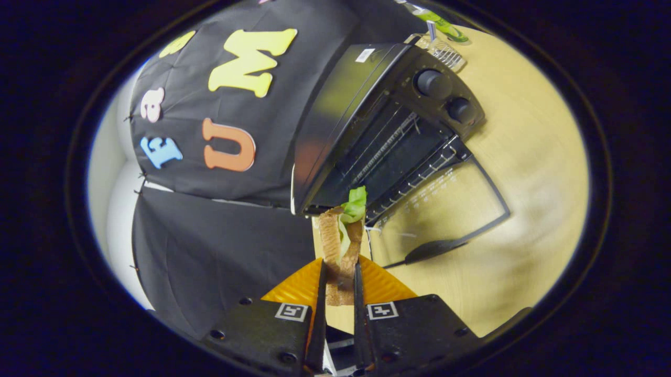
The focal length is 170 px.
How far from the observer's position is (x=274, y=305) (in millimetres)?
63

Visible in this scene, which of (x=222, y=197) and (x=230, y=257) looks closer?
(x=230, y=257)

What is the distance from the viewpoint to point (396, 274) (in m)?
0.295

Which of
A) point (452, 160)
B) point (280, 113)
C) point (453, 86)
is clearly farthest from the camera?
point (280, 113)

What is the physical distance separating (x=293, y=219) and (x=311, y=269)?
88.4 cm

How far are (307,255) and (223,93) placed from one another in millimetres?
1005

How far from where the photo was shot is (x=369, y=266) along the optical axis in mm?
119

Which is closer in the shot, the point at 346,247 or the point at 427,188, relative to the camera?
the point at 346,247

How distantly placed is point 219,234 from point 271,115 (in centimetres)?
74.9

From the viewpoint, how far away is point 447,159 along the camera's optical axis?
0.207 meters

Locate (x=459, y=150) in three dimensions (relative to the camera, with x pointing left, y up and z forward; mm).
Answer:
(-168, 72, 191)

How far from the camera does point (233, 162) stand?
27.34 inches

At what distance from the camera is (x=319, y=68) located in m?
0.396

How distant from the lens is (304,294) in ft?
0.272

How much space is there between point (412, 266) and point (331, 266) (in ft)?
0.710

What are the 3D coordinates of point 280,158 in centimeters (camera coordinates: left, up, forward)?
(25.6, 18.2, 69.8)

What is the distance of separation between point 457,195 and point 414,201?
3.55 inches

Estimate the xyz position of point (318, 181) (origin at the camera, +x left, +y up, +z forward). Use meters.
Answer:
(0.029, 0.021, 0.228)

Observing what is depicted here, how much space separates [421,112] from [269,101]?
1.837 feet

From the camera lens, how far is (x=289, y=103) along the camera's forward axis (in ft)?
1.650

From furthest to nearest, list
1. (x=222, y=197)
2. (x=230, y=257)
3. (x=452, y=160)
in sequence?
(x=222, y=197) → (x=230, y=257) → (x=452, y=160)

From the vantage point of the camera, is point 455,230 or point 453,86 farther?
point 455,230

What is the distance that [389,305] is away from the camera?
63 mm
